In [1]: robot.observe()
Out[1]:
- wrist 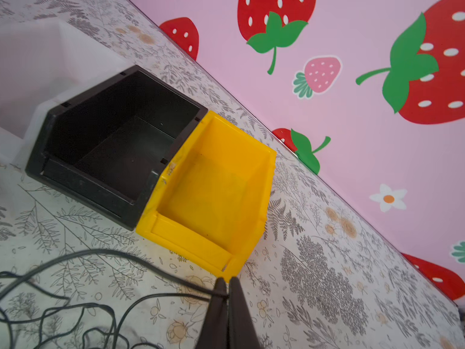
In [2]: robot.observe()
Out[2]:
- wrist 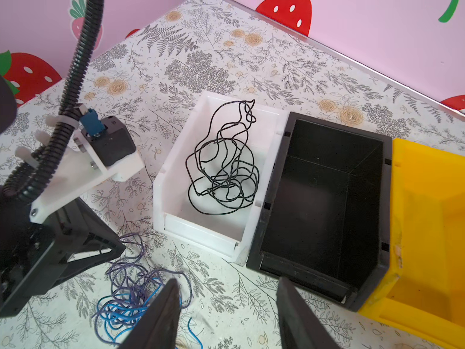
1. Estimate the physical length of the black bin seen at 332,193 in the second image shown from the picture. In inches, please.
7.2 inches
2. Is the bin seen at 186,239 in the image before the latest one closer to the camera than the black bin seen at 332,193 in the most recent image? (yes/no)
yes
